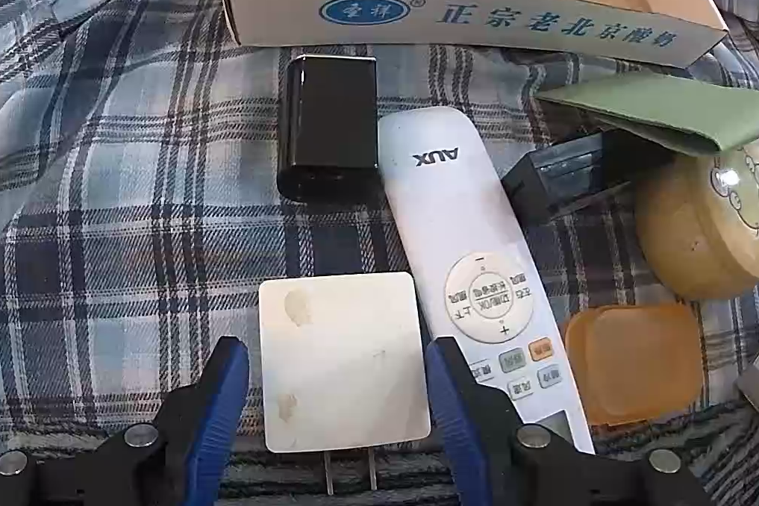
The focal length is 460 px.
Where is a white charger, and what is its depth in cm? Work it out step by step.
Position in the image: (343, 360)
Opposite edges: (336, 275), (349, 448)
Span in pixels = sqrt((349 - 336)^2 + (448 - 275)^2) = 173 px
True span ≈ 4.8 cm
Depth = focal length * true span / span in pixels = 460 * 4.8 / 173 = 12.8 cm
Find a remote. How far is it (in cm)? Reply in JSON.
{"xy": [476, 278], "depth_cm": 13.5}
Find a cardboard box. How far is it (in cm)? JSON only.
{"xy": [457, 21], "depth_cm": 15.5}
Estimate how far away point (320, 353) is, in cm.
12.2
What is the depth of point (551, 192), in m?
0.131
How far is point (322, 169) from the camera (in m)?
0.131
